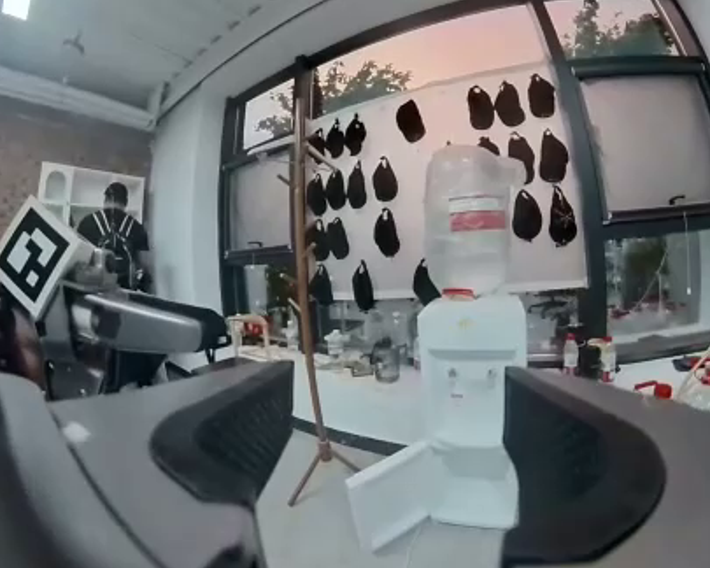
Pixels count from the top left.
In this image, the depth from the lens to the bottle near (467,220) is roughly 2.2 feet.
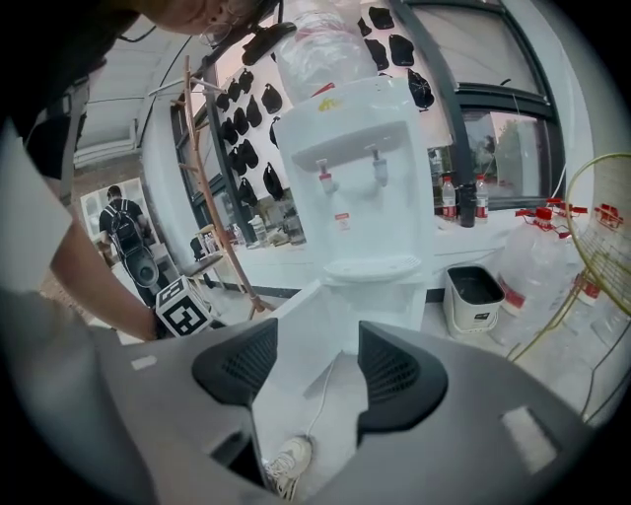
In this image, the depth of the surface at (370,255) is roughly 1.2 feet.
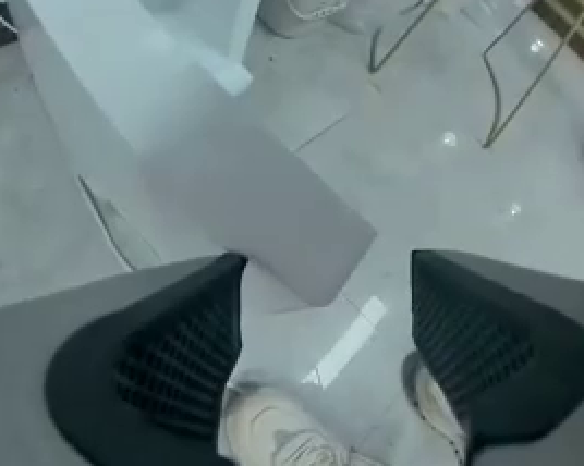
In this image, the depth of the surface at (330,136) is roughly 2.0 feet.
